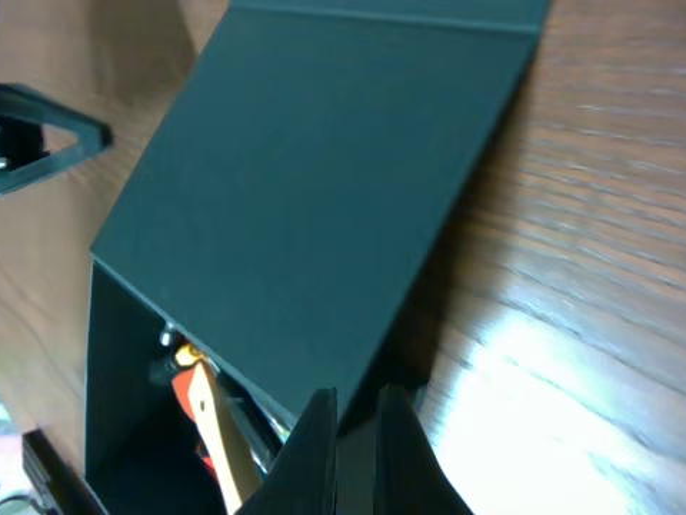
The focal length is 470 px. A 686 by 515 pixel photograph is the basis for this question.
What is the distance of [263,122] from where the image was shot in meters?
0.24

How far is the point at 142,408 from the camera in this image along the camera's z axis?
352mm

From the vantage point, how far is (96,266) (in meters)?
0.28

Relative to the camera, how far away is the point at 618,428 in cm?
18.6

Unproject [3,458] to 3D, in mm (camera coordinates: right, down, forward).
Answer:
(-743, 440, 989)

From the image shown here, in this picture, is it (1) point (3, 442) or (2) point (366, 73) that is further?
(1) point (3, 442)

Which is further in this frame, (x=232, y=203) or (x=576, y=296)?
(x=232, y=203)

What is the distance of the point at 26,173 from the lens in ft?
0.92

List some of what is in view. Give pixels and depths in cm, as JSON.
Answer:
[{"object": "tools", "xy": [200, 408], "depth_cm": 29.4}, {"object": "lid", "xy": [307, 186], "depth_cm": 21.6}]

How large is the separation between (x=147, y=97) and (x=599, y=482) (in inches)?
15.34

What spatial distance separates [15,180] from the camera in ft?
0.92

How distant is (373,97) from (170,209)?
0.416 feet

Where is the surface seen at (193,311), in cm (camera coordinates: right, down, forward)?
(-7.3, 2.6, 22.4)

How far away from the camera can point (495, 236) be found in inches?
8.22

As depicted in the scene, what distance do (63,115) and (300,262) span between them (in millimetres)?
191

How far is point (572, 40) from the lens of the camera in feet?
0.59

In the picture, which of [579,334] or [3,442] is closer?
[579,334]

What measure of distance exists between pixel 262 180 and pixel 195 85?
10.0 cm
